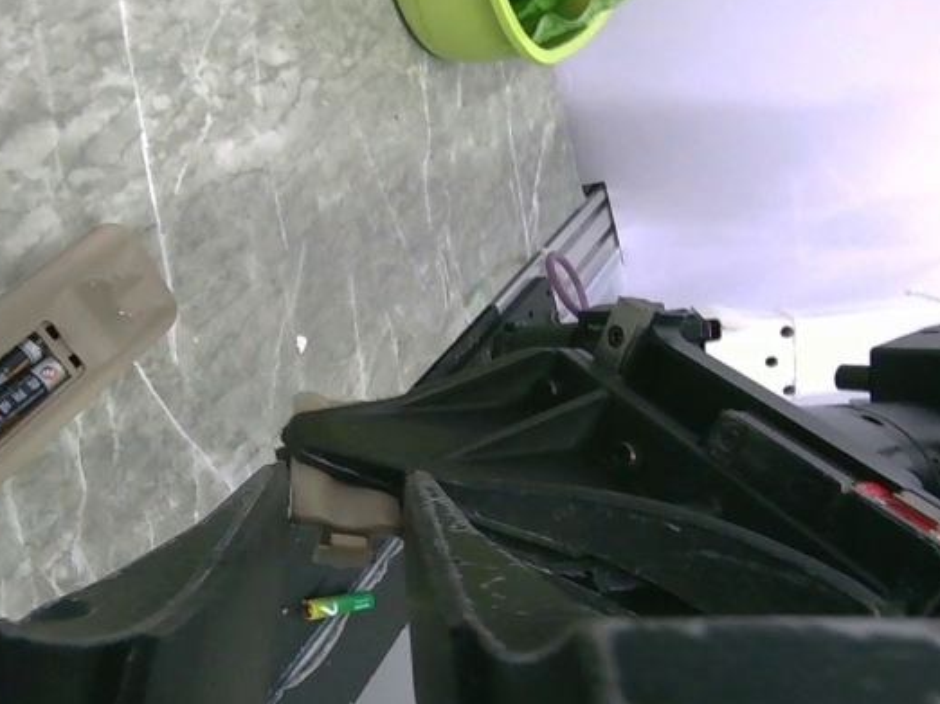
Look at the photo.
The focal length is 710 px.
**Would a small leftward step of the gripper, as seen by the wrist camera, shrink its side-to-side gap to the remote control?**
Yes.

**If this photo were flipped left to right, which half would the remote control appear in, right or left?**
Right.

